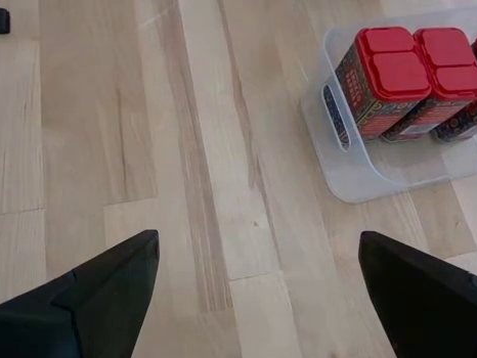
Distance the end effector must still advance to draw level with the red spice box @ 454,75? 16.9 centimetres
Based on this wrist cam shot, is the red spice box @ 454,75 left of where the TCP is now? Nope
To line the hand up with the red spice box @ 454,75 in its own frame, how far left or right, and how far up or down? 16.4 centimetres right and 4.6 centimetres up
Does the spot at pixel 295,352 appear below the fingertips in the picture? Yep
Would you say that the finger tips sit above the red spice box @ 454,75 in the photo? Nope
